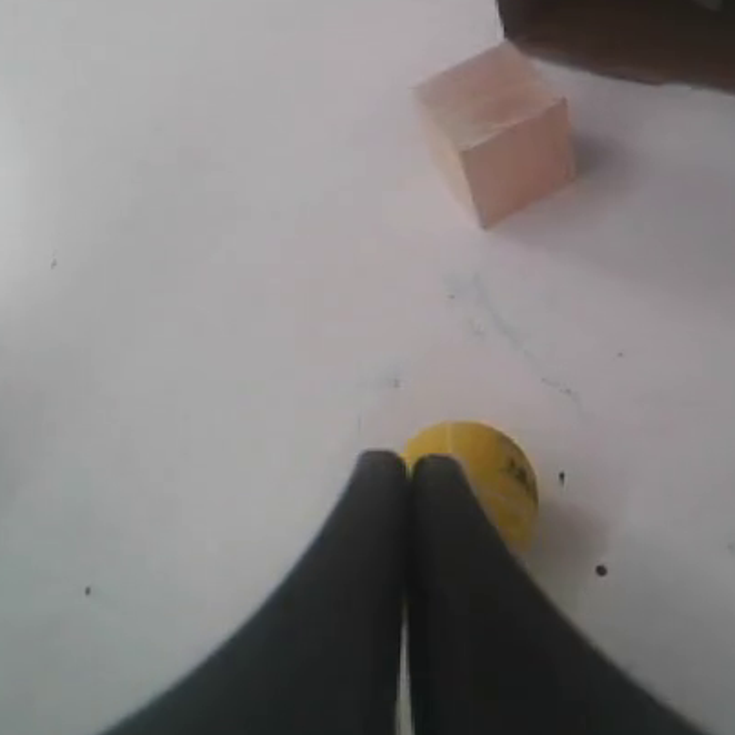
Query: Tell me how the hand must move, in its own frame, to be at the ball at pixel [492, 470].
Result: right by 1.3 inches, then down by 4.4 inches, then forward by 7.4 inches
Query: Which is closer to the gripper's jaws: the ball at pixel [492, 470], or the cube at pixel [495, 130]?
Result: the ball
